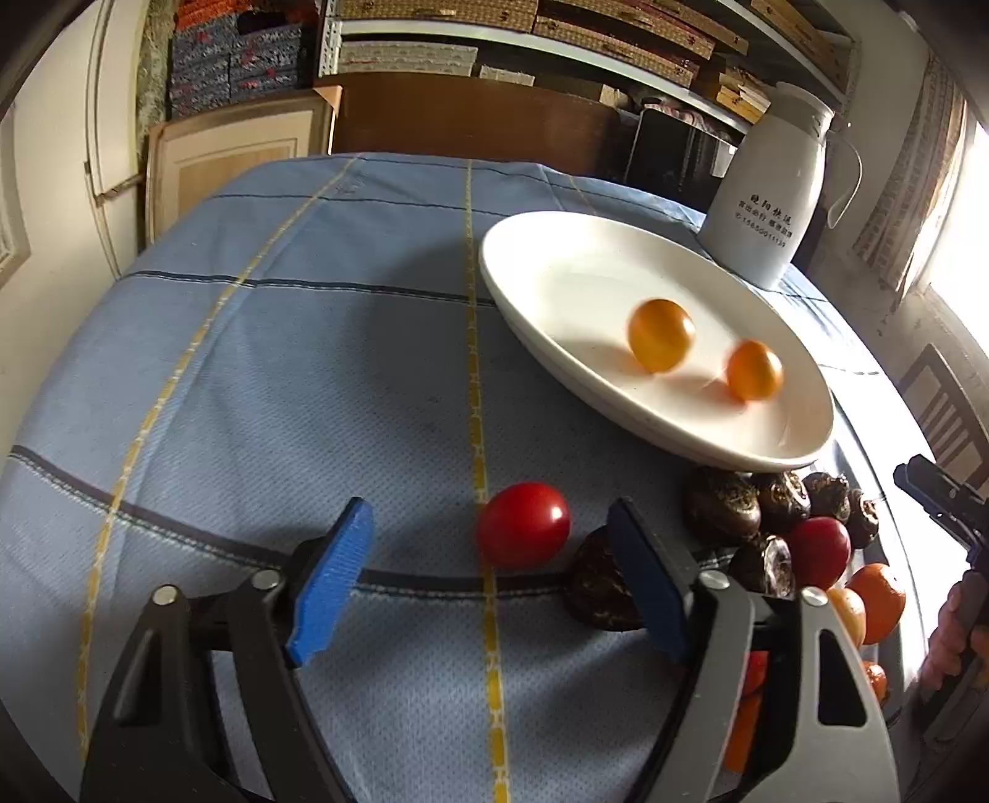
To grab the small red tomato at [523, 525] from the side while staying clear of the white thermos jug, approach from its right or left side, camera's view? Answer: left
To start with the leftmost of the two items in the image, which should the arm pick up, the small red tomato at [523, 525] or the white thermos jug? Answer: the small red tomato
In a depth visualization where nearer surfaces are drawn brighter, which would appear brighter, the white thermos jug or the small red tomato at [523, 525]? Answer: the small red tomato
